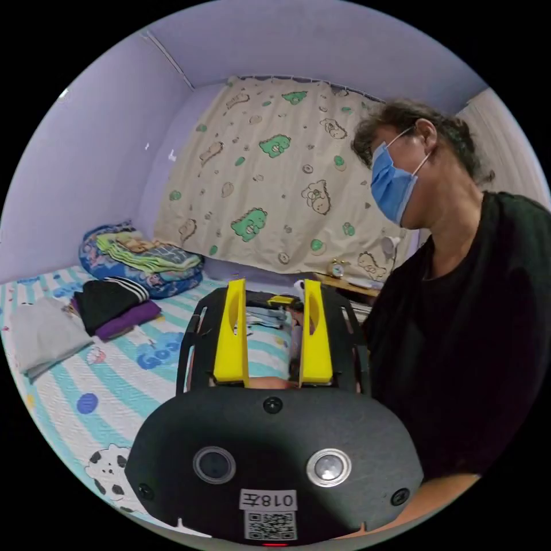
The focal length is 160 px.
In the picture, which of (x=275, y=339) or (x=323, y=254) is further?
(x=323, y=254)

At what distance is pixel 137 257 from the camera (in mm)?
799

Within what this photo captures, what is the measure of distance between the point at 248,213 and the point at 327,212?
1.921 feet

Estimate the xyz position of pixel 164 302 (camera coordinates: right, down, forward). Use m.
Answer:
(-0.655, 0.132, 0.806)

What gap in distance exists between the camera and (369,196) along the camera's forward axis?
3.573 feet

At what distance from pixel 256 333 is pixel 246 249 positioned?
0.63 metres

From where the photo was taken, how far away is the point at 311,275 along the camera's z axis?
4.096ft

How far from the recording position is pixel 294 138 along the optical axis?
102.0cm

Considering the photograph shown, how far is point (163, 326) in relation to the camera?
0.61 metres

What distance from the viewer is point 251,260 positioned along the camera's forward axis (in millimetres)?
1179

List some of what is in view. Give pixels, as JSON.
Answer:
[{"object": "bed", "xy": [115, 379]}, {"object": "grey garment", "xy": [46, 338]}, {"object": "person", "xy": [459, 321]}]

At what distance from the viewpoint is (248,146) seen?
102.0 cm

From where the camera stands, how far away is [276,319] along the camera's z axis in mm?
859

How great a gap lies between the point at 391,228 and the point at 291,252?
88.9 centimetres

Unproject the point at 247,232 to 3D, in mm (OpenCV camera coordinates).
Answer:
(-211, -348, 1135)

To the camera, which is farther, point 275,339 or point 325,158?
point 325,158

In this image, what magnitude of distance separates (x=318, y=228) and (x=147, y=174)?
1904 mm

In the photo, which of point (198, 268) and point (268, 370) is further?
point (198, 268)
